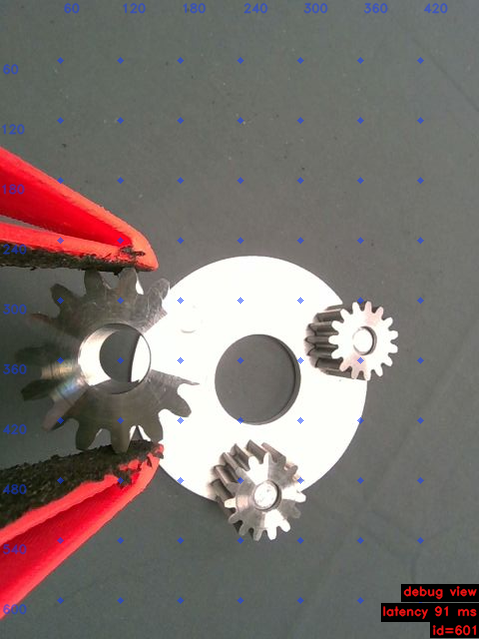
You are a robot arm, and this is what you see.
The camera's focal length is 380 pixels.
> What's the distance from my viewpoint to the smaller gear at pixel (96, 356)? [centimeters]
Approximately 8.9 centimetres.
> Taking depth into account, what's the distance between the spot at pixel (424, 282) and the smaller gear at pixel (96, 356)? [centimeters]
Looks like 23.4 centimetres.
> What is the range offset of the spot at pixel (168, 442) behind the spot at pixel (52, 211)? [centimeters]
Depth difference is 13.3 centimetres.
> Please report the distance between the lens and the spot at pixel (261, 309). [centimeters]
Roughly 21.8 centimetres from the viewpoint.
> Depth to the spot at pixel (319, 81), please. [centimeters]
That's 23.9 centimetres.
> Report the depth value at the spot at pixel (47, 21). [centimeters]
19.4 centimetres, roughly.
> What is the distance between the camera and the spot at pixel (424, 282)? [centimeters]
I'd estimate 25.9 centimetres.
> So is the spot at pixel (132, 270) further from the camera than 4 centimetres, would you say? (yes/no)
yes
